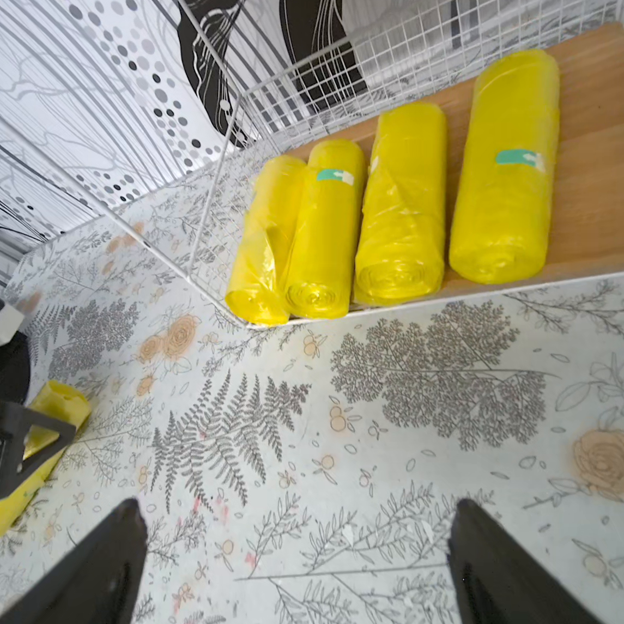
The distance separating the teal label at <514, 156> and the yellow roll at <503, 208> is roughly 3.1 centimeters.
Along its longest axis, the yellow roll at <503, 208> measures 14.4 centimeters.
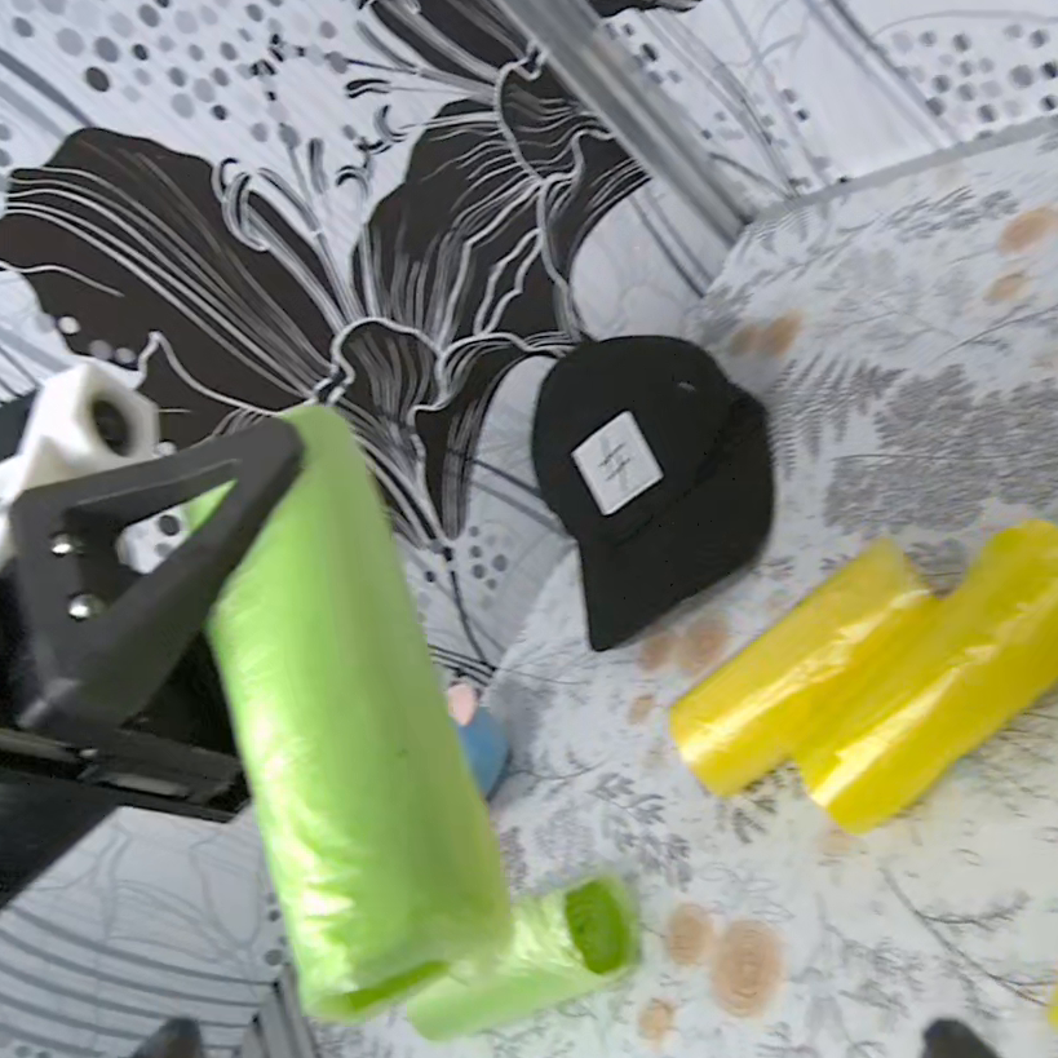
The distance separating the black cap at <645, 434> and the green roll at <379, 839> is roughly 42.3 centimeters.
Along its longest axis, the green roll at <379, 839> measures 11.6 centimeters.
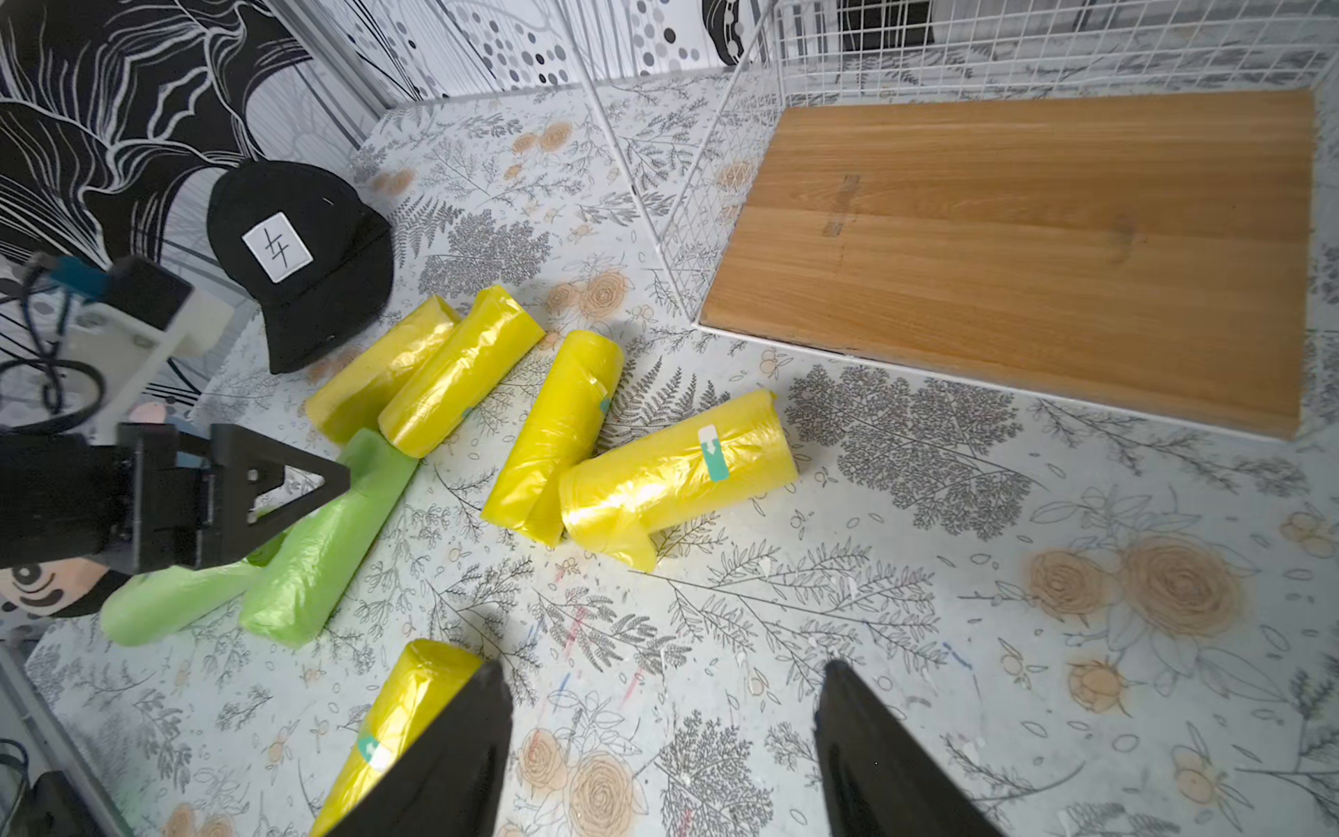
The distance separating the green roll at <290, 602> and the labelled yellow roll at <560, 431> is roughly 22.4 centimeters.
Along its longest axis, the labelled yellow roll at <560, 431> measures 12.7 centimeters.
